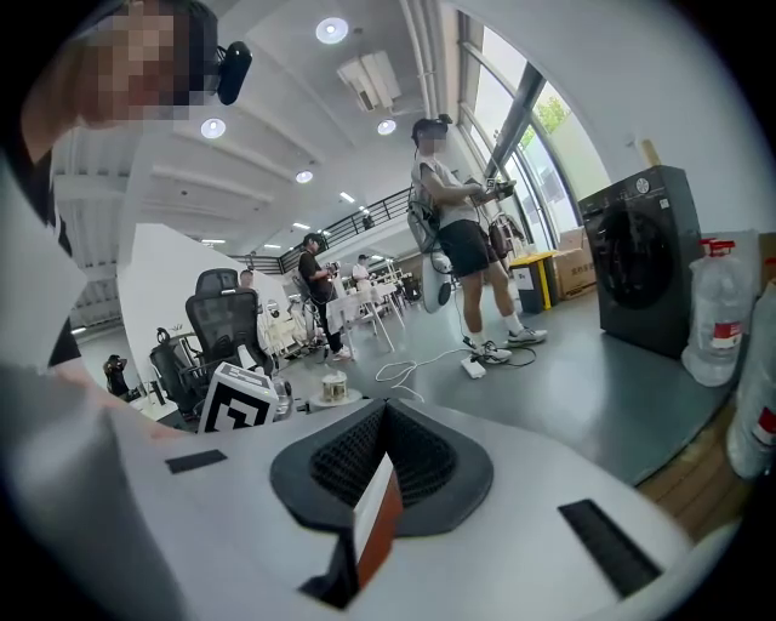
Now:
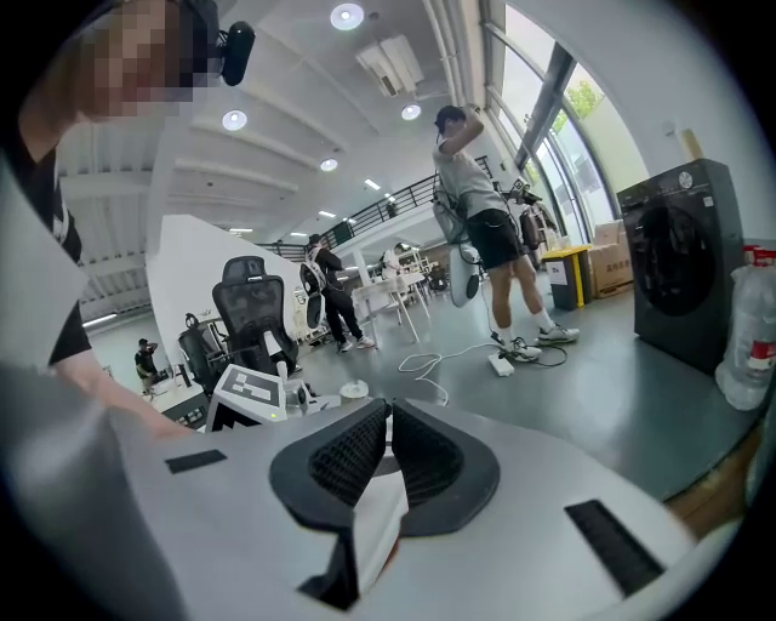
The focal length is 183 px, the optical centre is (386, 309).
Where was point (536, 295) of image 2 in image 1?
[507, 299]
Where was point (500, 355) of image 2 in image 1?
[472, 359]
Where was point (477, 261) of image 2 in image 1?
[448, 270]
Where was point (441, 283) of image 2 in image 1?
[415, 293]
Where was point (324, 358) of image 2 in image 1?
[300, 372]
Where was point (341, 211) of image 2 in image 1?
[315, 223]
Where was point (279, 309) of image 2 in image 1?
[253, 323]
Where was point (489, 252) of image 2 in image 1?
[461, 261]
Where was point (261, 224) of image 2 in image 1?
[234, 236]
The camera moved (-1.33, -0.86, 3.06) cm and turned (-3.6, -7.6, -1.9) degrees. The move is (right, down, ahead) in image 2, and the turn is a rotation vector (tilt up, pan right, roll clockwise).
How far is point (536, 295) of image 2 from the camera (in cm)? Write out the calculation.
Same point in image 1: (507, 299)
Lens distortion: too large to triangulate
Depth ≈ 97.2 cm
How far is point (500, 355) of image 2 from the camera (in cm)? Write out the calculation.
Same point in image 1: (472, 359)
Lens distortion: too large to triangulate
Depth ≈ 107.2 cm
